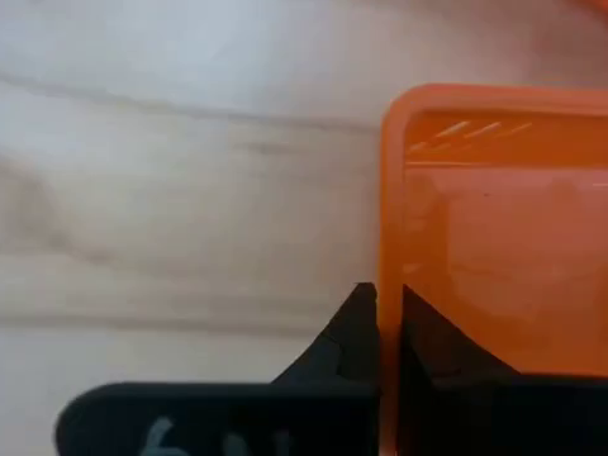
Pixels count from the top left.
[INFO] depth gap the point at (18, 94) vs the point at (479, 356): 6cm.
[INFO] the point at (604, 81) distance to camera: 13cm.
[INFO] estimated depth of the point at (81, 380): 15cm.
[INFO] distance from camera to the point at (293, 181): 14cm.
[INFO] camera-to-point at (222, 34) distance: 13cm.
